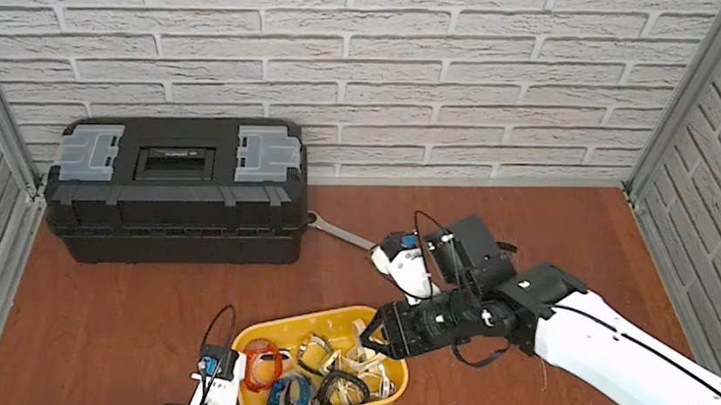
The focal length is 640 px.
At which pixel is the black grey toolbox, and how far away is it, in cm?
(189, 190), 97.8 cm
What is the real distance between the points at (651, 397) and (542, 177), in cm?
83.2
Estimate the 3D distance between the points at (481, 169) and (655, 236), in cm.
35.3
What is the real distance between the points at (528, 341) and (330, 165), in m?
0.720
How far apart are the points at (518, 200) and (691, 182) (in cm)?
28.8
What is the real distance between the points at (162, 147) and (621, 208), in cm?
85.7
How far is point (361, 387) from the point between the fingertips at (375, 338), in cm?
10.9
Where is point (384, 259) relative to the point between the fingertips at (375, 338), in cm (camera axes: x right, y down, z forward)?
0.6, -10.4, -5.1
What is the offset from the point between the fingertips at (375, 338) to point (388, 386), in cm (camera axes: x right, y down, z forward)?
2.9, 8.2, 8.9
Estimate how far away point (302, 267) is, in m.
1.104
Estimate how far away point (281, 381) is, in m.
0.933
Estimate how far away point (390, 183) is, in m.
1.249
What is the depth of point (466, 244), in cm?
64.6
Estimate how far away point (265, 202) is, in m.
0.976
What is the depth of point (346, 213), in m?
1.194
